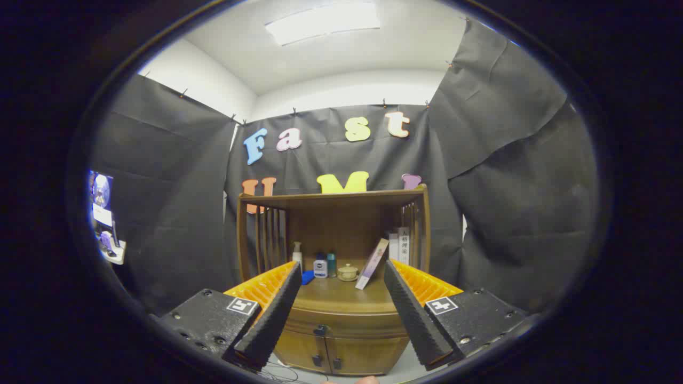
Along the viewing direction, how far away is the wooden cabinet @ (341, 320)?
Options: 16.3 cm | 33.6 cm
33.6 cm

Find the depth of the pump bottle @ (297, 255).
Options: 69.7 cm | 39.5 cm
69.7 cm

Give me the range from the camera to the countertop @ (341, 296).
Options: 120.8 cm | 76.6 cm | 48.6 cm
48.6 cm

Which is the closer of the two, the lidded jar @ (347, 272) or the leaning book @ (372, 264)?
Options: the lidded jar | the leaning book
the leaning book

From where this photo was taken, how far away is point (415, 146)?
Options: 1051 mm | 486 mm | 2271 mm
1051 mm

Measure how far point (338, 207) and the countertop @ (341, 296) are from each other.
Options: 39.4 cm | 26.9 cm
39.4 cm

